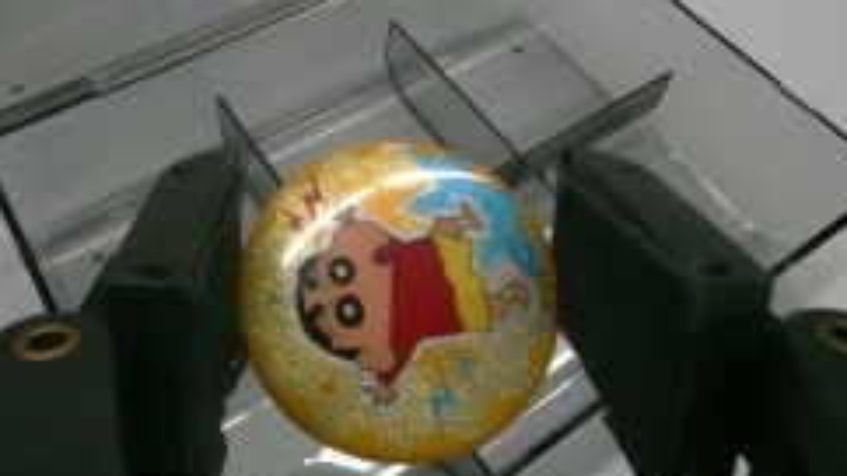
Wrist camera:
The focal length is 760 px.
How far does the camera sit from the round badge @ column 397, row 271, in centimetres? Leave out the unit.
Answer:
8.7
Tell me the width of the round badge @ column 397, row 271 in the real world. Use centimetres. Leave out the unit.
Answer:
3.6
